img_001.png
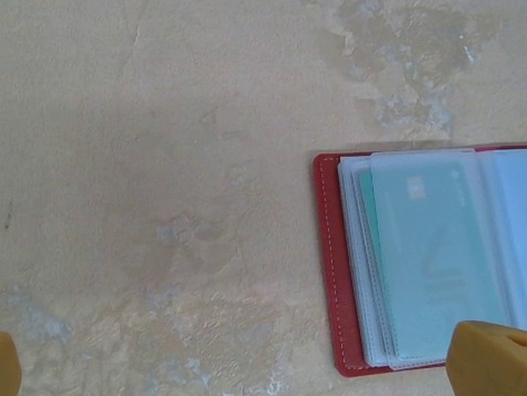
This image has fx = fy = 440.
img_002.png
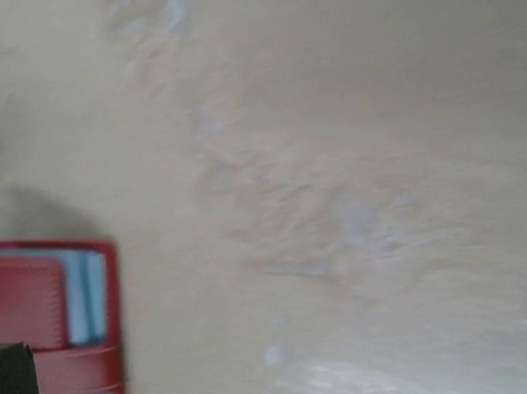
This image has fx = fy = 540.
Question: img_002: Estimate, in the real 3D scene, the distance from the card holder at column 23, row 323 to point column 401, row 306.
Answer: Somewhere around 16.8 cm.

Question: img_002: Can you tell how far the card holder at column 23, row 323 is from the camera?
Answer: 24.4 cm or so.

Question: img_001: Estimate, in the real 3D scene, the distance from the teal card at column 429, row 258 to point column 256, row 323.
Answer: It comes to 8.7 cm.

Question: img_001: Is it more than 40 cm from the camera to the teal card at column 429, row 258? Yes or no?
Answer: No

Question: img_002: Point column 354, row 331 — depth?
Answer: About 17.3 cm.

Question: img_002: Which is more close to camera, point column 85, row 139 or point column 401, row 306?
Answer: Point column 401, row 306, it seems.

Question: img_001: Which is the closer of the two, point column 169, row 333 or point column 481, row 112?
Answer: point column 169, row 333

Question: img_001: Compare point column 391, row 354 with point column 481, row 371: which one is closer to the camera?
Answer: Looks like point column 481, row 371.

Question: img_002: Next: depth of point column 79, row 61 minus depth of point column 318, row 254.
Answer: It's 6.5 cm farther away.

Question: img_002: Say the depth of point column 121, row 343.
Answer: That's 24.2 cm.

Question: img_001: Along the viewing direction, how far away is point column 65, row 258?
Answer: Estimated at 19.3 cm.

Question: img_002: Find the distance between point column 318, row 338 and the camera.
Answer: 18.1 cm from the camera.

